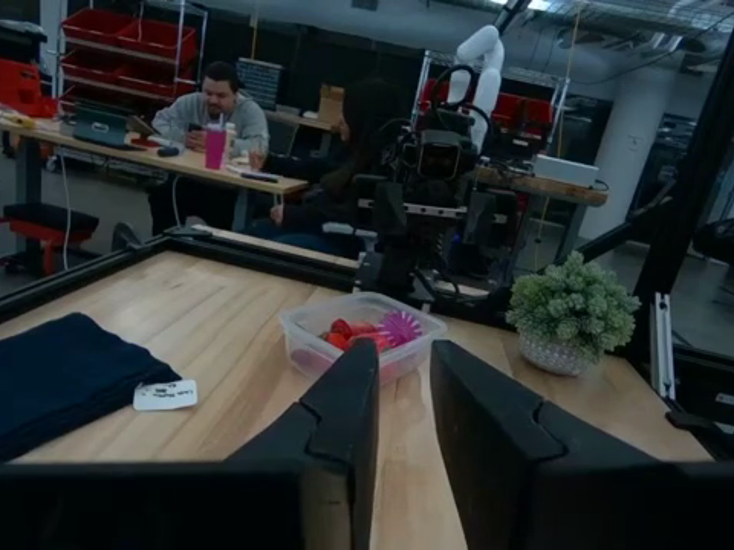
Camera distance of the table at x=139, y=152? The range from the camera to the table at x=139, y=152 is 218.4 cm.
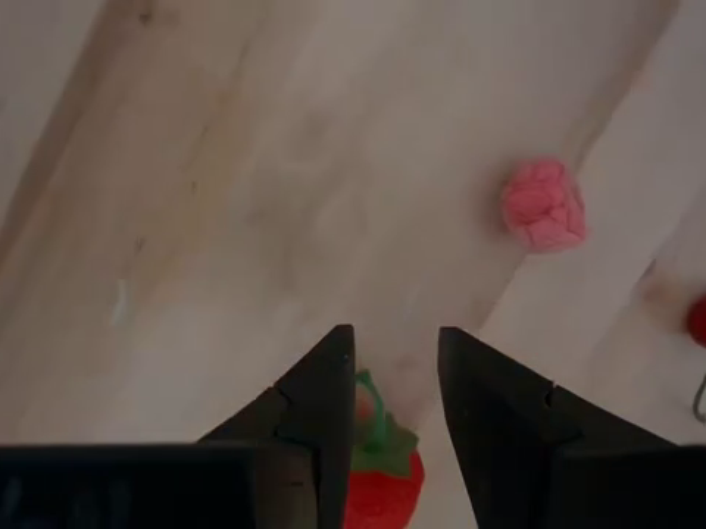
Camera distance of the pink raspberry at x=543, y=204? The range from the camera to the pink raspberry at x=543, y=204 is 14.4 cm.
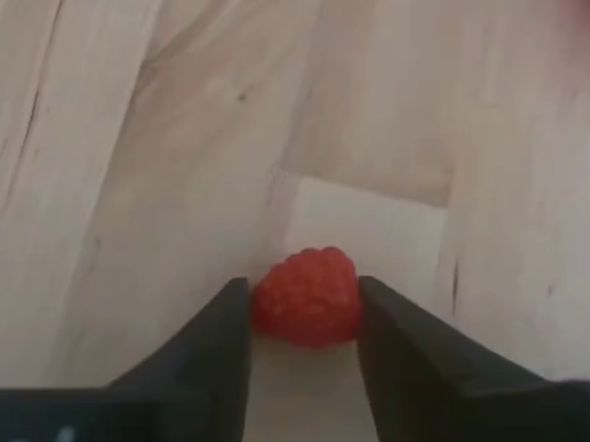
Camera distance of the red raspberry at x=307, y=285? The range from the camera to the red raspberry at x=307, y=285 is 9.6 cm.
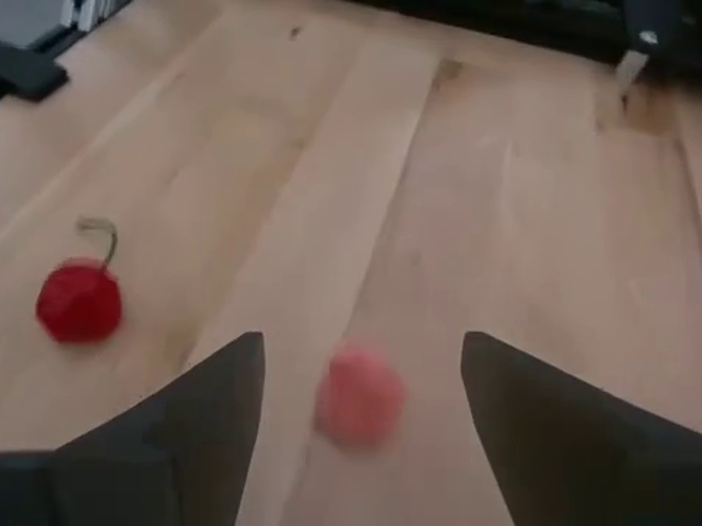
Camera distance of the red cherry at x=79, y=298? The range from the camera to the red cherry at x=79, y=298 is 14.1 cm.
